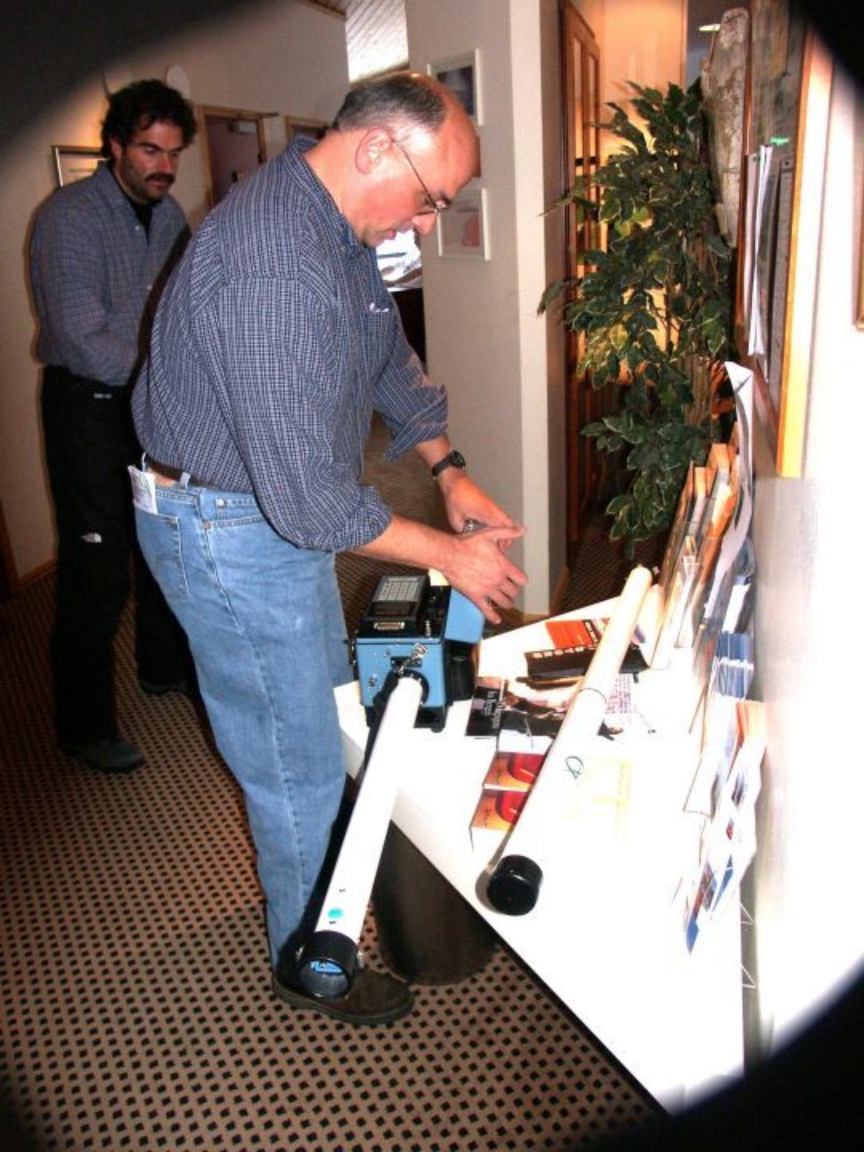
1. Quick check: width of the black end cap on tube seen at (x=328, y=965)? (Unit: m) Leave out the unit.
0.08
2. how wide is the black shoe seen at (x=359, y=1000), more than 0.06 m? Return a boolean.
true
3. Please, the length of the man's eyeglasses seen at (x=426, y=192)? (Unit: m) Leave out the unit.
0.15
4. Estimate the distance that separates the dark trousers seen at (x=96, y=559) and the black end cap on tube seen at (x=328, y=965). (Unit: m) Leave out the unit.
1.84
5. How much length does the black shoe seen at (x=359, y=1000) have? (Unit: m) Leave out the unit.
0.28
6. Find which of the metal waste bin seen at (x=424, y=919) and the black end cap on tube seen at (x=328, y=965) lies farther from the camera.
metal waste bin
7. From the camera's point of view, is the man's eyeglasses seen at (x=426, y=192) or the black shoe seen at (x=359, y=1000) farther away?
black shoe
